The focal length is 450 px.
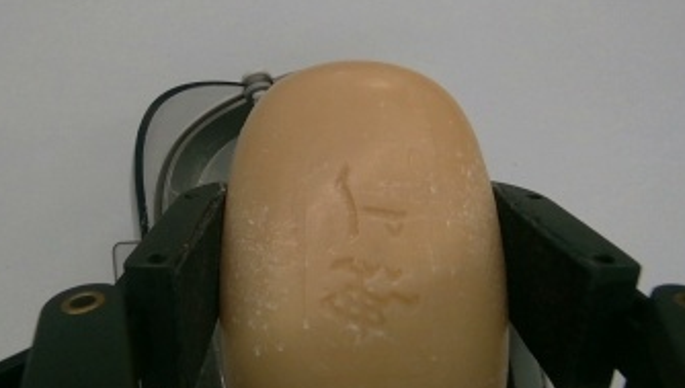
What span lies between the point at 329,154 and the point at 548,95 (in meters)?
0.169

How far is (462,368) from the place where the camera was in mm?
74

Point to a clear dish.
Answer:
(183, 148)

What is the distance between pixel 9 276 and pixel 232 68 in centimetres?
12.2

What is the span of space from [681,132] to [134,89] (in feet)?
0.807

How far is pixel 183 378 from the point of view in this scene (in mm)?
68

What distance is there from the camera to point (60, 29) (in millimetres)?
203

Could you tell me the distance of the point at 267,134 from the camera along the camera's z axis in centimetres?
8.6

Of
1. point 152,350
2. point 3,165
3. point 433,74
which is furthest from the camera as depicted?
point 433,74

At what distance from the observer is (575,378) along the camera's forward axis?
0.073 m

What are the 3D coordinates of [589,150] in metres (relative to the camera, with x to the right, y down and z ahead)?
(0.106, -0.019, 0.200)

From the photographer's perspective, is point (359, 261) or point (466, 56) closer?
point (359, 261)

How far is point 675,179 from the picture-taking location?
0.647 ft

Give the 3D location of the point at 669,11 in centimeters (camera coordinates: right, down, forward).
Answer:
(17.3, -9.7, 24.7)

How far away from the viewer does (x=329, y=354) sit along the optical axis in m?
0.071

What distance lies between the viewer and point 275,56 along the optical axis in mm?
208

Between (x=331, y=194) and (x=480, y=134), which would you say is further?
(x=480, y=134)

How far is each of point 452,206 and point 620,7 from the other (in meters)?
0.232
